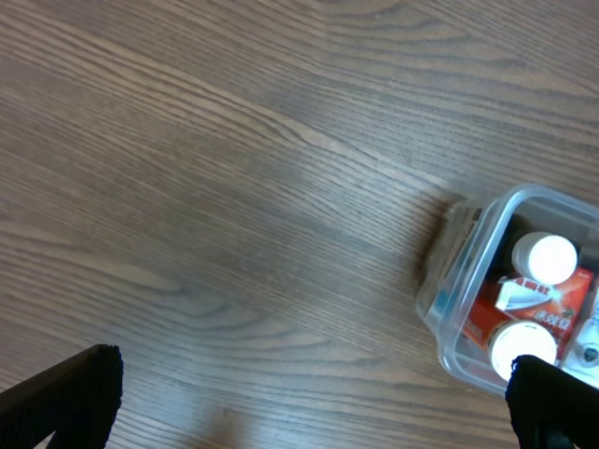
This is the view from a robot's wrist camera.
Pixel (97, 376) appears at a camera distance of 8.6 cm.
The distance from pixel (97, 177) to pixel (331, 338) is 23.5 cm.
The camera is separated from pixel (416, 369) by 35.5 cm.
